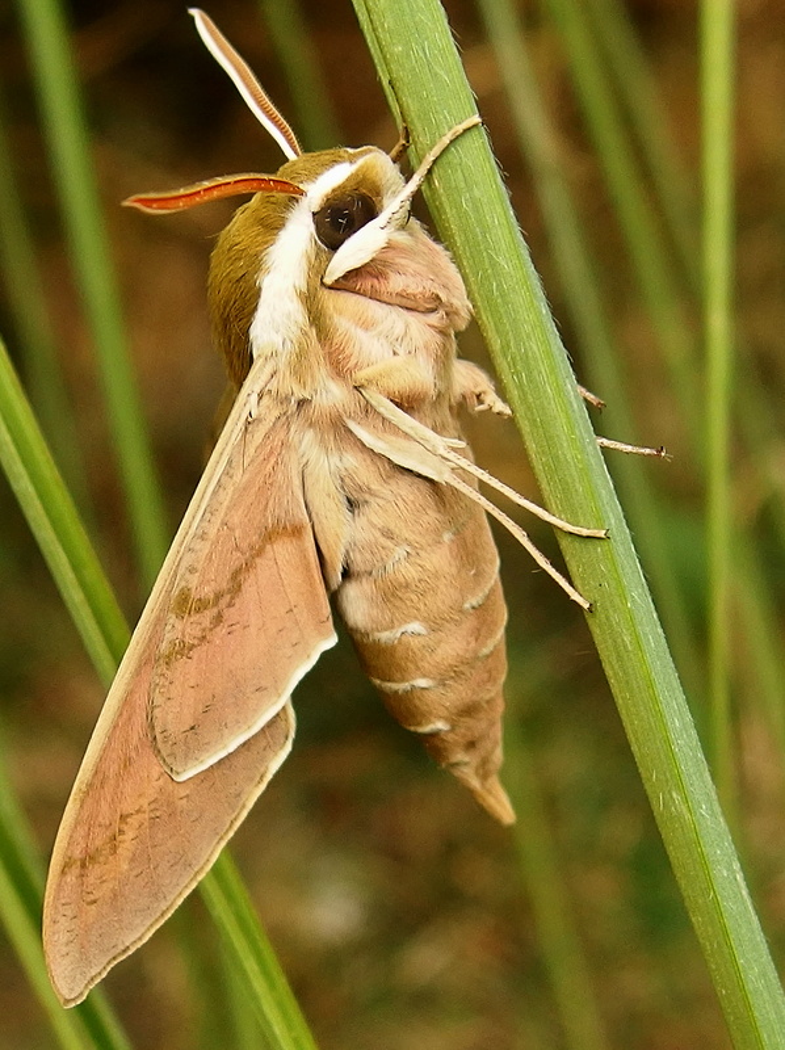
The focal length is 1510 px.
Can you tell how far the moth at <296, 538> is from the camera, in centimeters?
7.6 cm

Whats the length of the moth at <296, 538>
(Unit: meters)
0.046 m

